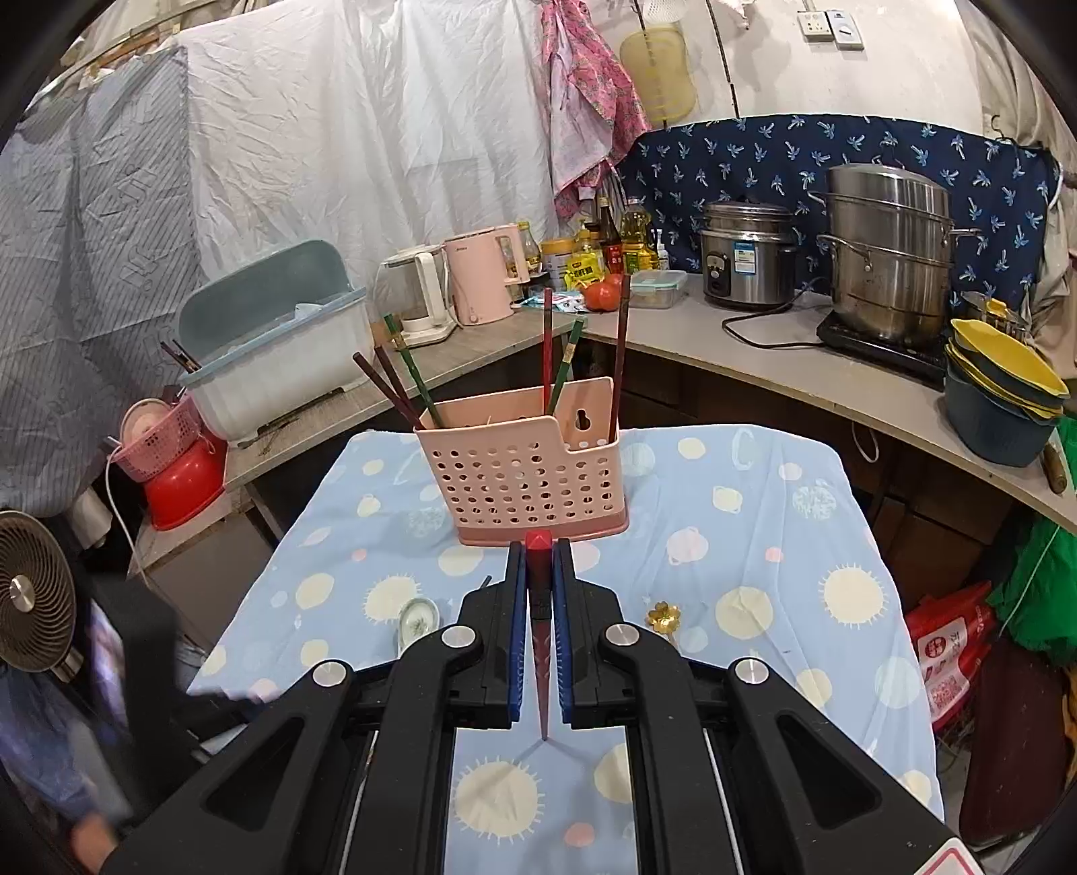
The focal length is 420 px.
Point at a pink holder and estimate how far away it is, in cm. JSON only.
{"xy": [513, 469], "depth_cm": 38.1}
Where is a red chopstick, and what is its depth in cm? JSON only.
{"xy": [626, 281], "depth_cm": 34.1}
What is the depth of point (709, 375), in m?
0.788
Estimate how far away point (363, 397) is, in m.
0.722
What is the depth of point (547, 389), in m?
0.395
